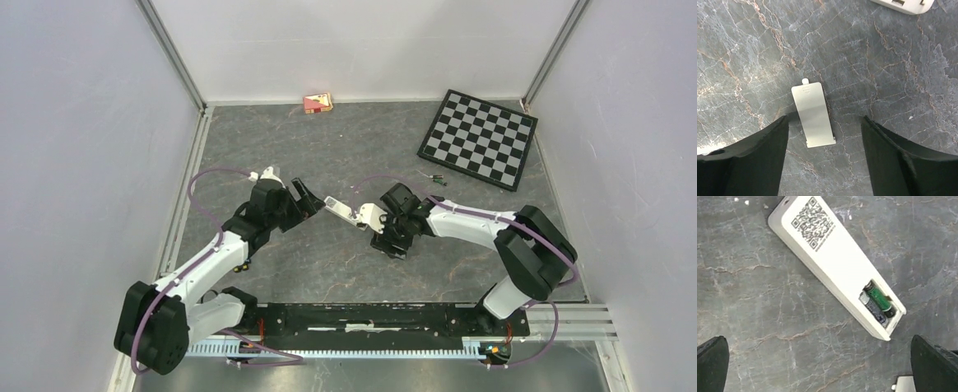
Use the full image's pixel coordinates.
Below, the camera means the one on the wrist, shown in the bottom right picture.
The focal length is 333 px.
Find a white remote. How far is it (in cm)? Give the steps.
Pixel: (837, 263)
Opposite edges: (821, 282), (859, 247)
Size in the image = √((859 − 821)² + (282 − 247)²) = 52 px
Real size ≈ 3.9 cm
Depth = focal length × real size ÷ size in the image = 333 × 3.9 ÷ 52 = 25.0 cm
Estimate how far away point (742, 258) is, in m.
0.217
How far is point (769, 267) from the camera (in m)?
0.230
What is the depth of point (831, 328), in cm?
27.4
